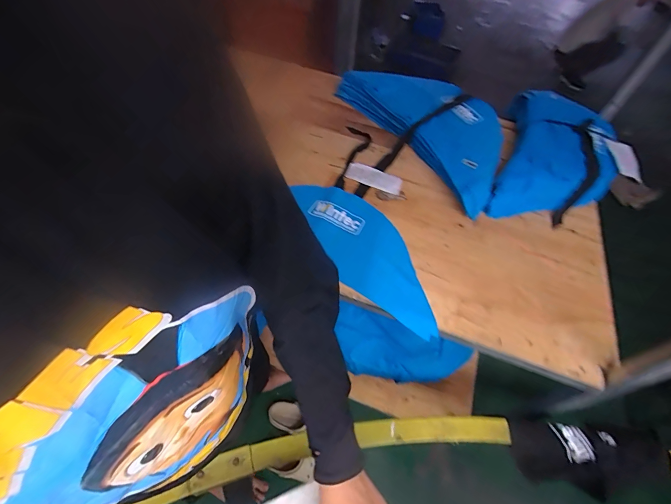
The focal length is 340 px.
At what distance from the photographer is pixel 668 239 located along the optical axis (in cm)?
142.3

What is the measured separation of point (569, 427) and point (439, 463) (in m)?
0.796

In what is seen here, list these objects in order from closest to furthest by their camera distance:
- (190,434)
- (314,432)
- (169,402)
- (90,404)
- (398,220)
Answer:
(90,404), (169,402), (190,434), (314,432), (398,220)

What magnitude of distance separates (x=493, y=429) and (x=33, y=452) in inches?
27.42

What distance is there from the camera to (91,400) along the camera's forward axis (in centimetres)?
20.7

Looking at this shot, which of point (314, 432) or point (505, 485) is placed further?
point (505, 485)

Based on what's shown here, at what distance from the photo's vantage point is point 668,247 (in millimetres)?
1429

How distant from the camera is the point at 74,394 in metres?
0.197

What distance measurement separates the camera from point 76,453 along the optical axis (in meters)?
0.217

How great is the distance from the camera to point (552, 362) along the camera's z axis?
0.609 meters

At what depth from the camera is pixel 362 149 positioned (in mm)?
949

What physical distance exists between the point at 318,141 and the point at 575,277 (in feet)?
2.341

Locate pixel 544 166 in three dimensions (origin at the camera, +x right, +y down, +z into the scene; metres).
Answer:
(0.494, -0.201, 0.801)

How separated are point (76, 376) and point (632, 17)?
8.120ft

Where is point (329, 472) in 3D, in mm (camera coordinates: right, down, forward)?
(-7, 253, 390)

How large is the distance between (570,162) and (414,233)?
392mm

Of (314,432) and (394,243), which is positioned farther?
(394,243)

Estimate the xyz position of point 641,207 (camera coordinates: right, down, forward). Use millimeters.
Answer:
(1722, -250, 1907)

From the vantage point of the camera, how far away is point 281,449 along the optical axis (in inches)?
23.77

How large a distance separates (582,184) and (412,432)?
646mm

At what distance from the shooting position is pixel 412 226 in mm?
789

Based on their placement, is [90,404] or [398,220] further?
[398,220]

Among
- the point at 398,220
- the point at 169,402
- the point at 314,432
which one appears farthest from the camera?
the point at 398,220
